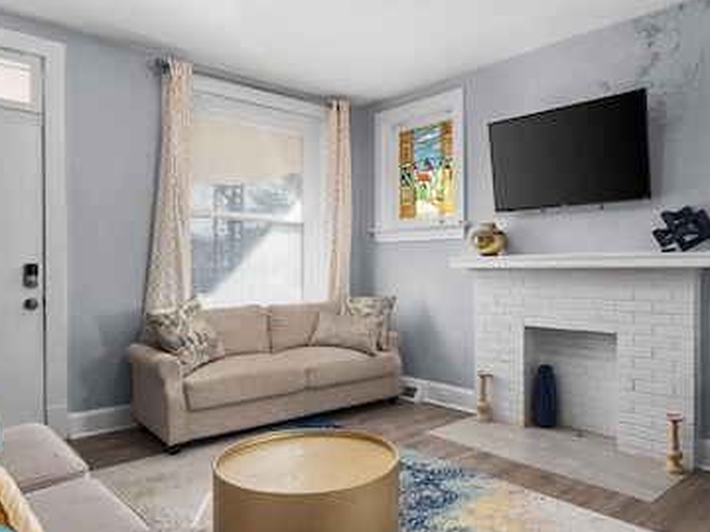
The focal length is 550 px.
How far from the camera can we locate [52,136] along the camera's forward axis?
3.77 metres

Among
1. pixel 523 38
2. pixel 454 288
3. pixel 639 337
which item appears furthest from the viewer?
pixel 454 288

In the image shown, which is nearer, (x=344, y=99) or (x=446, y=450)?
(x=446, y=450)

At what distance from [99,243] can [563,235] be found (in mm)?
3165

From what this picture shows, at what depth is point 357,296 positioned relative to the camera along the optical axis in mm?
5087

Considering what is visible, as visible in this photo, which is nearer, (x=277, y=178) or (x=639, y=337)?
(x=639, y=337)

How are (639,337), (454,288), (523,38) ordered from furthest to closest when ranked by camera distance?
(454,288) > (523,38) > (639,337)

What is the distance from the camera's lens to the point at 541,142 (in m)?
3.70

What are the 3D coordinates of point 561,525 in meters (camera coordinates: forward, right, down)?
(2.30, 0.90, 1.13)

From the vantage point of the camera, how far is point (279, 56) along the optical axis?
4138mm

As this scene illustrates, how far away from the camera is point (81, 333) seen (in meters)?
3.90

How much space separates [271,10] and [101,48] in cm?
133

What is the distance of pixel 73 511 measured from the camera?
5.42ft

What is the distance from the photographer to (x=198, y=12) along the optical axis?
11.5ft

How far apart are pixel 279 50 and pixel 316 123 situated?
3.65 feet

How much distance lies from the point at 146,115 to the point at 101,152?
0.42 m

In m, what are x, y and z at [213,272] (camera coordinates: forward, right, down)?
(4.56, -1.09, 0.06)

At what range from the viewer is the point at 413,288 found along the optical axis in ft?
15.8

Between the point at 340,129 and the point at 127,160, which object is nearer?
the point at 127,160

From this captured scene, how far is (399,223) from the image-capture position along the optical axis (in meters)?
5.00

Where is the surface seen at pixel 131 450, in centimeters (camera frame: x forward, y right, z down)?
(355, -135, 114)

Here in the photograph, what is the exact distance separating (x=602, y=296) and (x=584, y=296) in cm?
12

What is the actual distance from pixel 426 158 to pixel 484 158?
2.33ft
